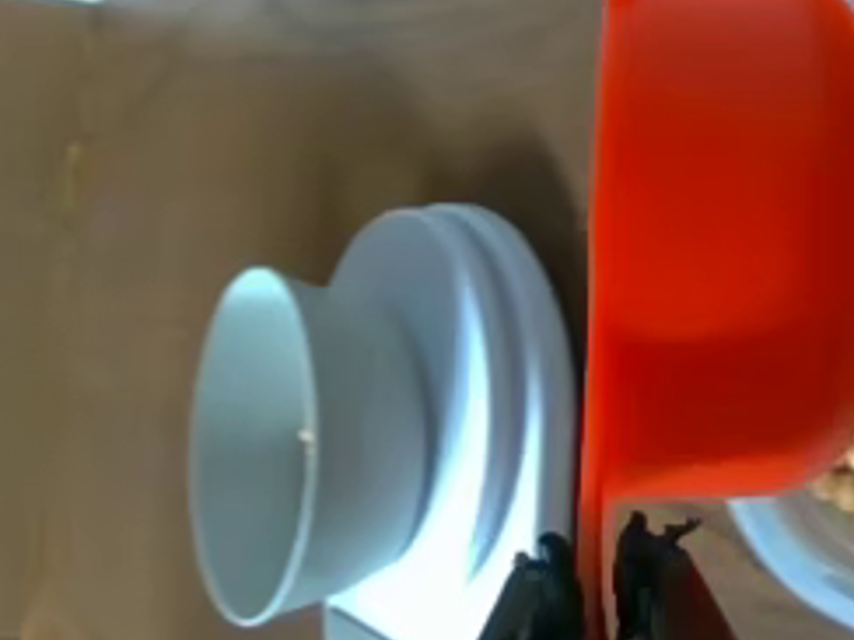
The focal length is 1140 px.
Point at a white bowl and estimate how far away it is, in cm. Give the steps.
Position in the image: (313, 382)
Opposite edges: (308, 288), (308, 603)
Size in pixels = 603 − 288 = 315 px
True size ≈ 9.9 cm
Distance = focal length × true size / size in pixels = 1140 × 9.9 / 315 = 35.8 cm
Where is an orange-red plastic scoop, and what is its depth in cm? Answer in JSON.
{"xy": [740, 215], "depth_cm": 9.8}
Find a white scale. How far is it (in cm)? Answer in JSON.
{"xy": [435, 264], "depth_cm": 38.4}
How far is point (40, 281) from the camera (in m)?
1.076
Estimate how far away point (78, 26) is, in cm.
109.6
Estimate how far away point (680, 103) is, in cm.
10.0
